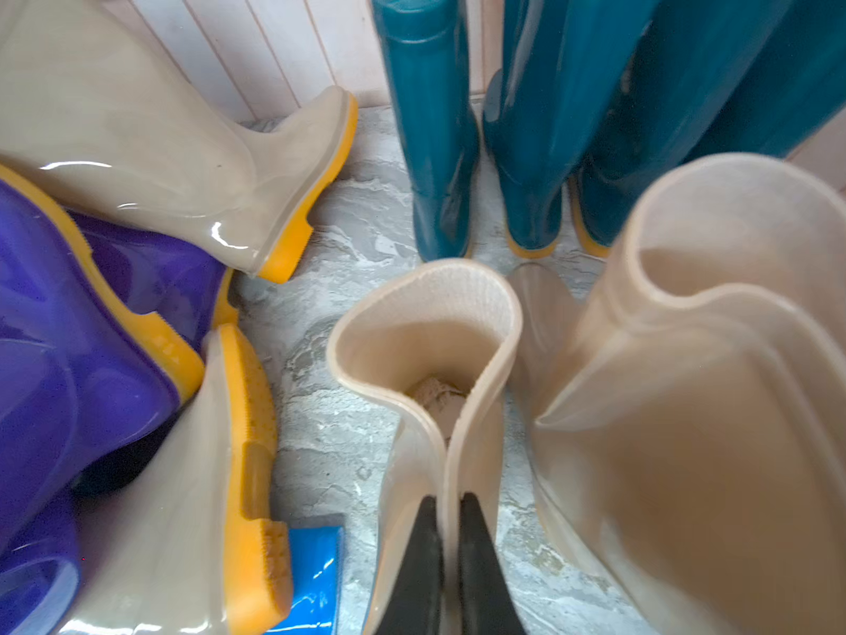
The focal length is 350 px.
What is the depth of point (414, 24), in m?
0.15
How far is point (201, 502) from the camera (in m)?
0.26
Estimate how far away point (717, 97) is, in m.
0.20
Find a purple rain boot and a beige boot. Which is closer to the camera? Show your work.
Purple rain boot: at (78, 371), depth ≈ 23.2 cm
Beige boot: at (85, 111), depth ≈ 28.8 cm
Comparison: 23.2 < 28.8
Closer: purple rain boot
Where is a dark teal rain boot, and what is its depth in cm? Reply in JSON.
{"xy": [420, 27], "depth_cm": 15.5}
